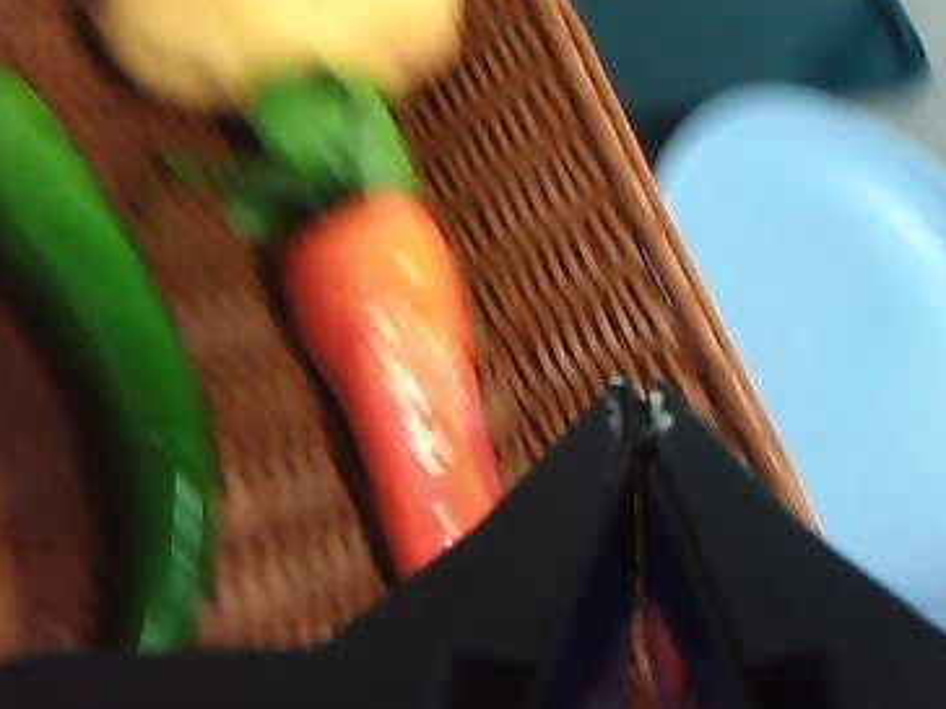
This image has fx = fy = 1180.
Taking the brown wicker basket at (570, 211) as reference, the orange-red carrot appears on the left side in the photo.
To line up with the gripper, the green pepper should be shifted sideways, as seen in the image, to the right.
The brown wicker basket at (570, 211) is the target; the vertical direction the orange-red carrot needs to travel in the image is up.
